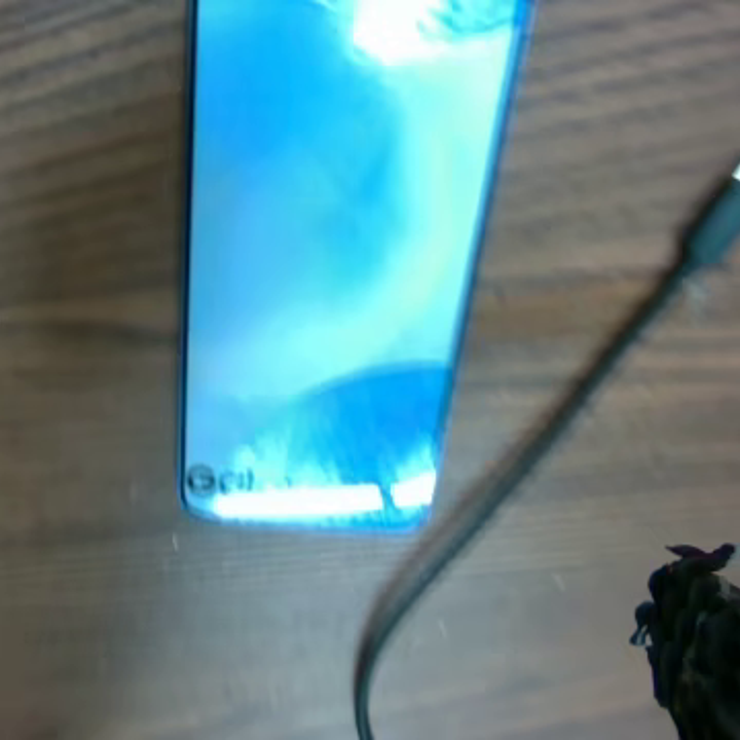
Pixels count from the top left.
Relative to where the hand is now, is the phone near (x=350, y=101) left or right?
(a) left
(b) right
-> (b)
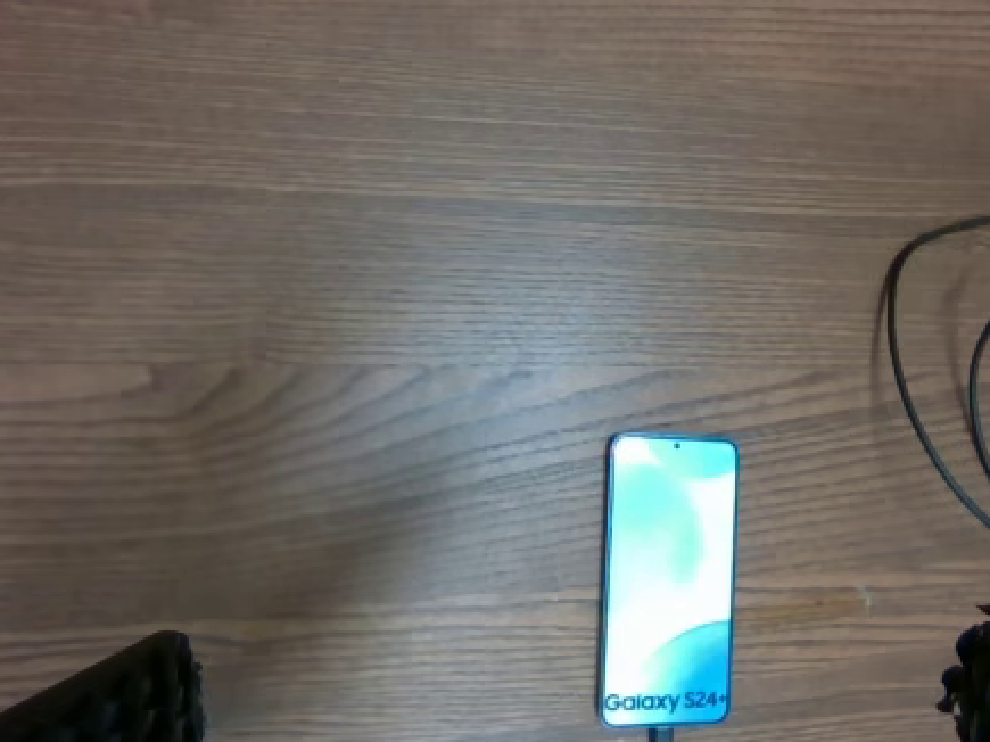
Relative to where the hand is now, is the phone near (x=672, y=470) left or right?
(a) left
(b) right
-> (b)
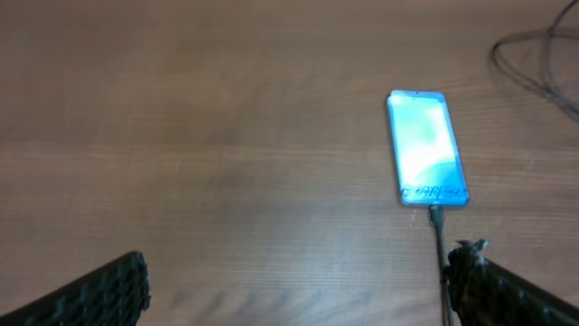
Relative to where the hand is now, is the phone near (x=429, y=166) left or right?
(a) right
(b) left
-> (a)
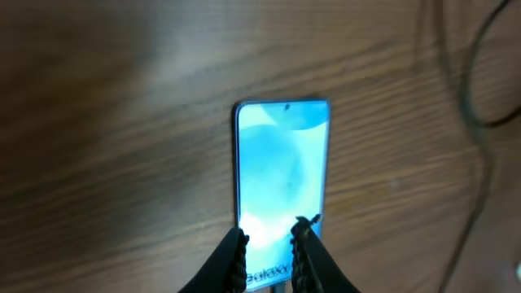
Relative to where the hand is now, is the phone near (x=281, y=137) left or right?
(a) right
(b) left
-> (a)
